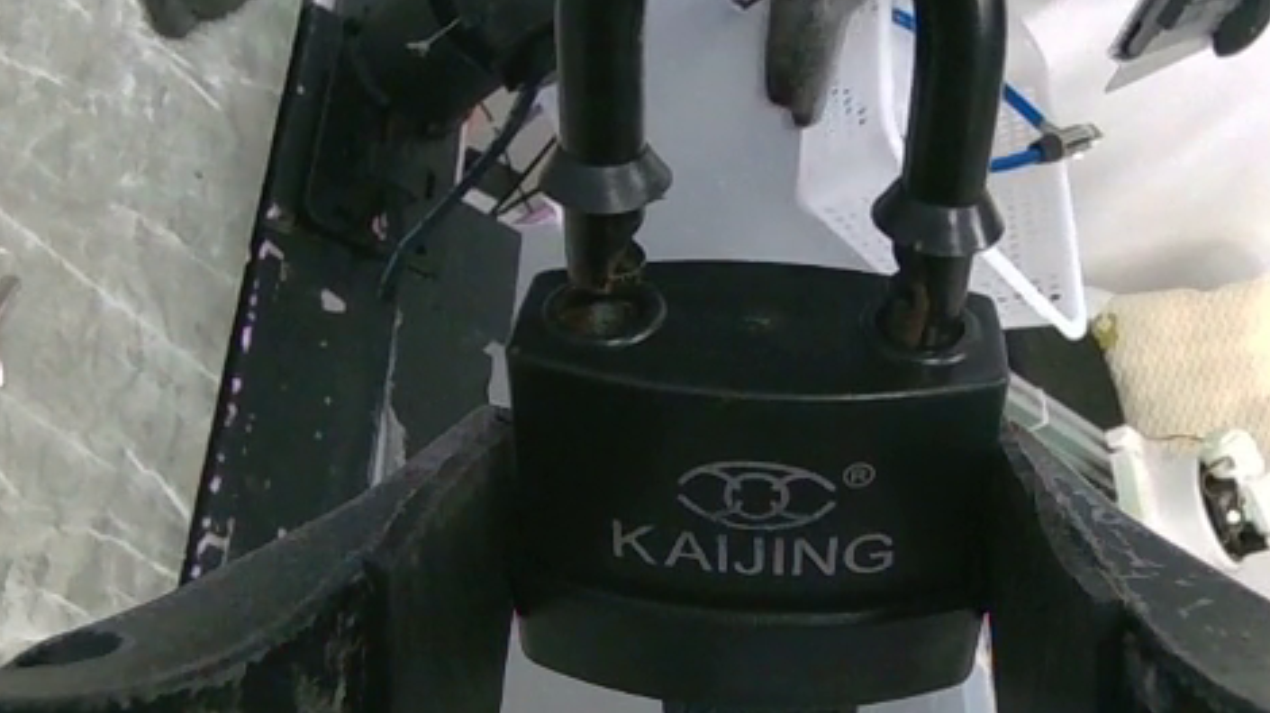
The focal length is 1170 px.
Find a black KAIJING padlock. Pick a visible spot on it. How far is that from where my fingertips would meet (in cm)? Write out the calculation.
Where the fingertips would meet: pixel (762, 436), depth ≈ 14.9 cm
Black KAIJING padlock: pixel (752, 455), depth ≈ 11.7 cm
Forward = object depth - fingertip depth = 11.7 - 14.9 = -3.2 cm
Right of the fingertips ≈ 0.0 cm
Down from the fingertips ≈ -0.2 cm
Distance = sqrt(forward^2 + right^2 + down^2) = sqrt((-3.2)^2 + 0.0^2 + (-0.2)^2) = 3.2 cm
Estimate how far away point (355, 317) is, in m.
0.488
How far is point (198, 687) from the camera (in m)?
0.064
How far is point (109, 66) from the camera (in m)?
0.442
